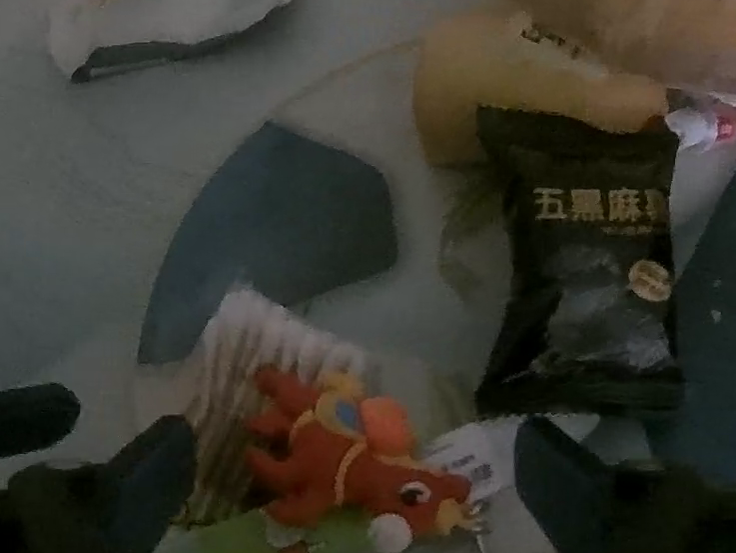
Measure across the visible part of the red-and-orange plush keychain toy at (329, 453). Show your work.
Actual size: about 5.2 cm
Endpoints: (252, 431), (470, 494)
Size in pixels = sqrt((470 - 252)^2 + (494 - 431)^2) = 227 px
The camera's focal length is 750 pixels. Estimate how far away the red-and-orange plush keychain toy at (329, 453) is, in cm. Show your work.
Distance = focal length * actual size / size in pixels = 750 * 5.2 / 227 = 17.2 cm
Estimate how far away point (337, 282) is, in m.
0.21
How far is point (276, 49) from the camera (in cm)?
26.7
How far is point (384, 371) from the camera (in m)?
0.20
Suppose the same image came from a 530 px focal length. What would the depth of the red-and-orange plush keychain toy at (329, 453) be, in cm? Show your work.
Distance = focal length * actual size / size in pixels = 530 * 5.2 / 227 = 12.1 cm
